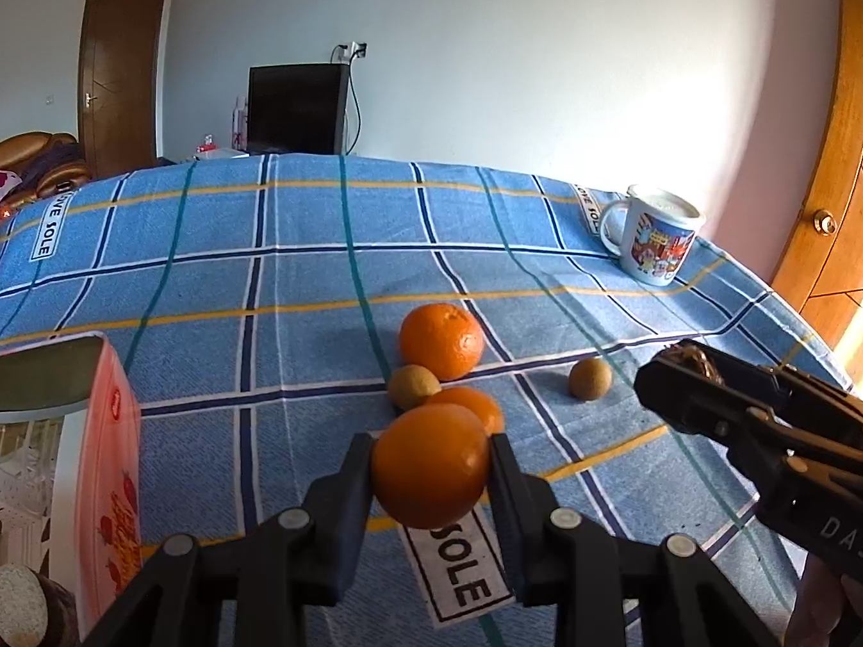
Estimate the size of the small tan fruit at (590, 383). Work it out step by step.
Actual size ≈ 2.5 cm
Opposite edges: (590, 357), (590, 400)
Size in pixels = 400 − 357 = 43 px
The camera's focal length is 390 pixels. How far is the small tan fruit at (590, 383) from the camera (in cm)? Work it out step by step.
Depth = focal length × actual size / size in pixels = 390 × 2.5 / 43 = 22.7 cm
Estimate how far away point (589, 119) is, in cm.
96.0
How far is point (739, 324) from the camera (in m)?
0.335
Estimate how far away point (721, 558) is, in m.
0.139
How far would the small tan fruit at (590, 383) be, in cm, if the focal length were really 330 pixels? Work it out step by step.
Depth = focal length × actual size / size in pixels = 330 × 2.5 / 43 = 19.2 cm
